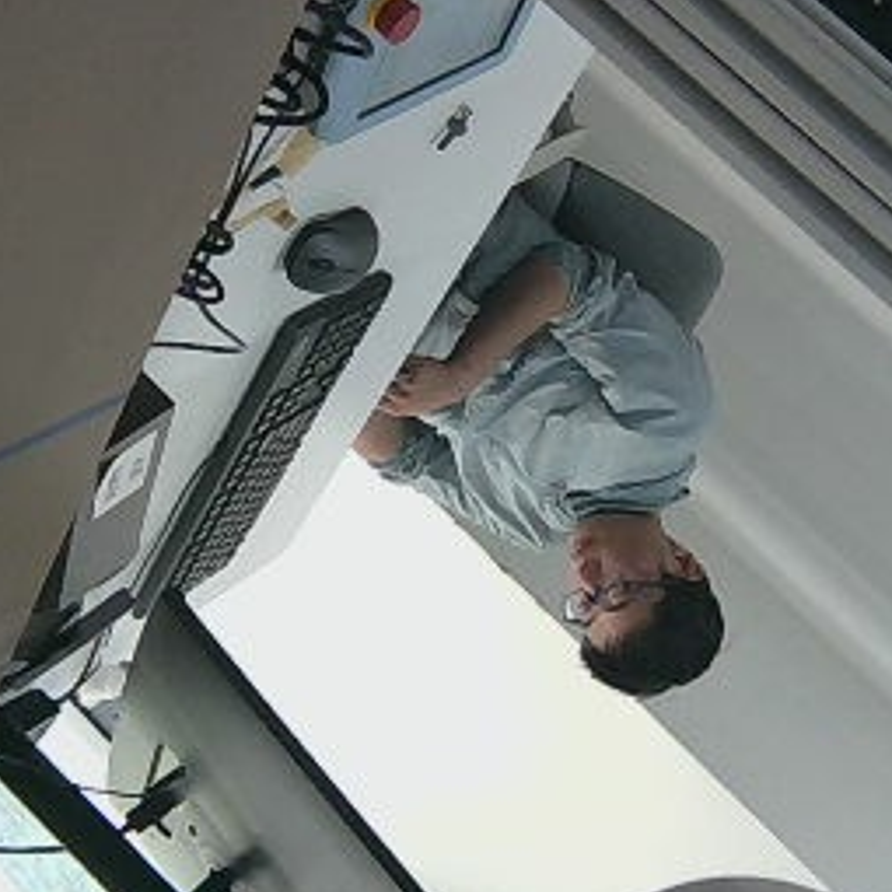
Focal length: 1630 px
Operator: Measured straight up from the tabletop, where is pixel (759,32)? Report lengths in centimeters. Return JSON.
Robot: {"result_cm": 19.0}
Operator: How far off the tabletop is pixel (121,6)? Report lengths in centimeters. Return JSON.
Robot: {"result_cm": 0.0}
